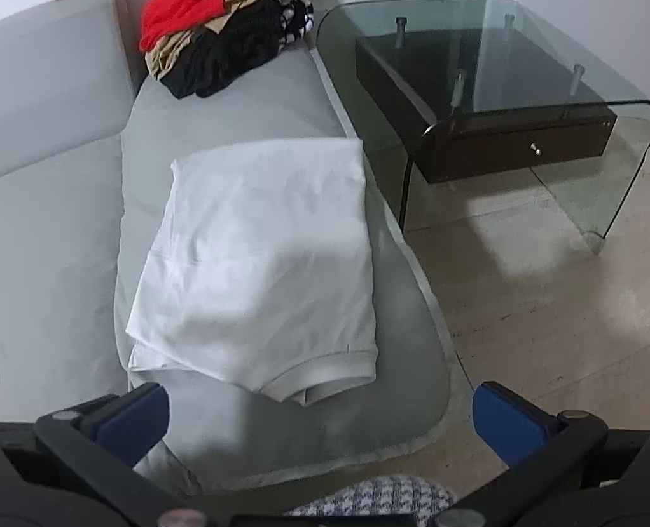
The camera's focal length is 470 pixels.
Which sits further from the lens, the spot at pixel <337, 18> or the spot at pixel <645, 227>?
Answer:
The spot at pixel <645, 227>.
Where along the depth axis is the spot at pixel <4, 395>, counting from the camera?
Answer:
42.0cm.
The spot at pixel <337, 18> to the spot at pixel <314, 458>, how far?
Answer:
88.7cm.
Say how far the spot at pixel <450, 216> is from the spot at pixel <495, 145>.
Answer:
36.9cm.
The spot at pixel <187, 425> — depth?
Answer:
40.7cm.
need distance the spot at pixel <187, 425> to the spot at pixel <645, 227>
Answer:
122.8cm.
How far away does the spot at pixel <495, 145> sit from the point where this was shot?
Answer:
73.6cm.
